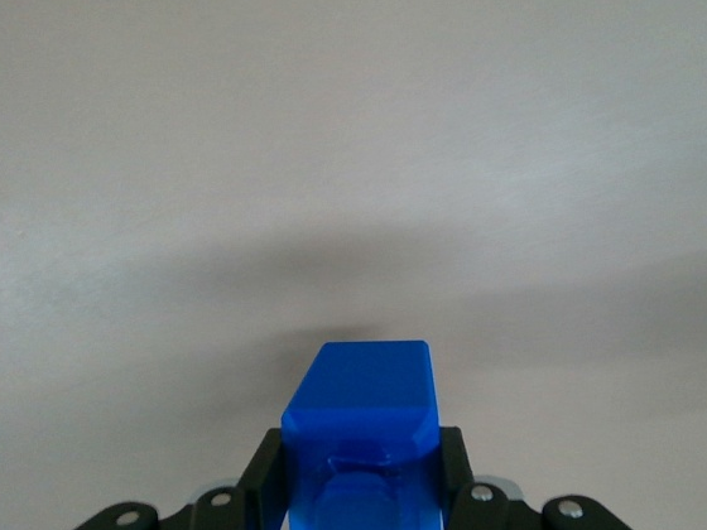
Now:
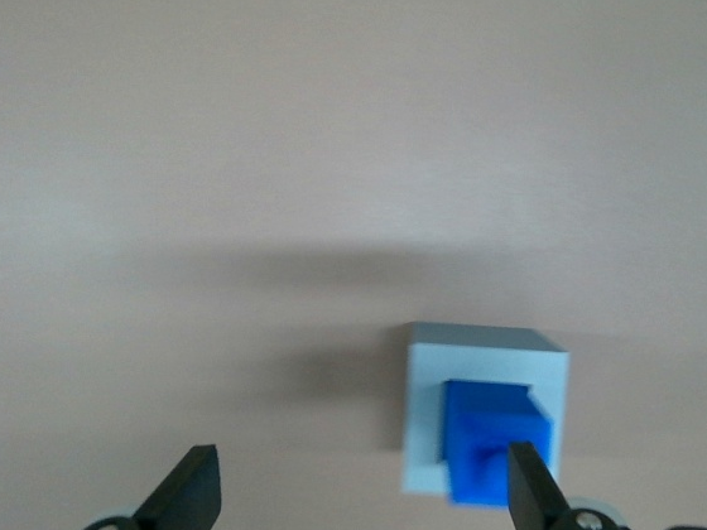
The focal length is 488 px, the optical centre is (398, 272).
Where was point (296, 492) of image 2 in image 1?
[668, 475]
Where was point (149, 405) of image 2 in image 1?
[475, 408]
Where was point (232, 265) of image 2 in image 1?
[552, 217]
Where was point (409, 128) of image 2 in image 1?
out of view
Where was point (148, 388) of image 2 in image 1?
[470, 387]
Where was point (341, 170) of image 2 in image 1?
[671, 71]
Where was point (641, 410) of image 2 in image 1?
out of view
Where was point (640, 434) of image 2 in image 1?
out of view
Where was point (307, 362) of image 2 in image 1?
[662, 317]
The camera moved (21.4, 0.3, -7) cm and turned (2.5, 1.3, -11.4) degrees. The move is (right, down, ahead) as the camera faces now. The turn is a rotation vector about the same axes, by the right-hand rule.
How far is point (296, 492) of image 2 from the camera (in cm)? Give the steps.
Match in image 1: (668, 475)
Lens distortion: small
With the camera's turn undone = (668, 475) rotated by (-2.5, -1.3, 11.4) degrees = (612, 547)
Parallax in x = 612 − 296 = 316 px
Pixels from centre = 612 − 398 = 214 px
Depth = (focal length × move right − pixels from centre × move ahead) / parallax = (488 × 21.4 − 214 × (-7)) / 316 = (10443.2 − (-1498)) / 316 = 11941.2 / 316 = 37.8 cm
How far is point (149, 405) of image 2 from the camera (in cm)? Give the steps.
Match in image 1: (475, 408)
Lens distortion: small
With the camera's turn undone = (475, 408) rotated by (-2.5, -1.3, 11.4) degrees = (434, 442)
Parallax in x = 434 − 149 = 285 px
Pixels from centre = 434 − 398 = 36 px
Depth = (focal length × move right − pixels from centre × move ahead) / parallax = (488 × 21.4 − 36 × (-7)) / 285 = (10443.2 − (-252)) / 285 = 10695.2 / 285 = 37.5 cm
